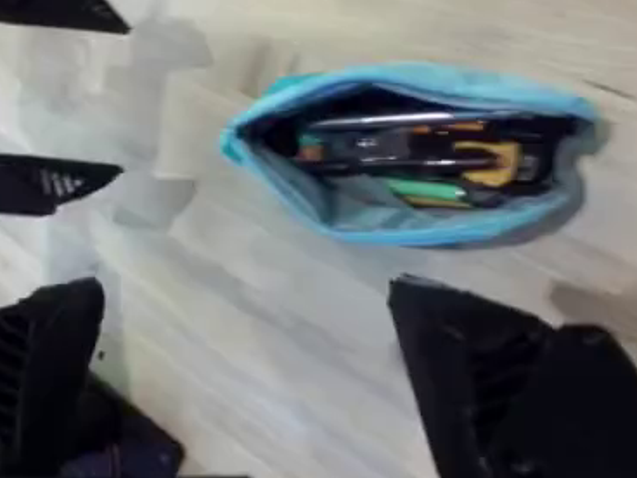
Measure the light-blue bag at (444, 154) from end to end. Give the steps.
Physical size ≈ 23.1 cm
Edges: (224, 154), (582, 154)
Apparent size = 582 - 224 = 358 px
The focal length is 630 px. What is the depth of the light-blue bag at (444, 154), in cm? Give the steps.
Depth = focal length · physical size / apparent size = 630 · 23.1 / 358 = 40.7 cm
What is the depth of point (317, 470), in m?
0.47
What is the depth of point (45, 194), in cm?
43.3
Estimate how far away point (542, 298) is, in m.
0.40
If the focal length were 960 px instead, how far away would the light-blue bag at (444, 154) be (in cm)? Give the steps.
Depth = focal length · physical size / apparent size = 960 · 23.1 / 358 = 61.9 cm
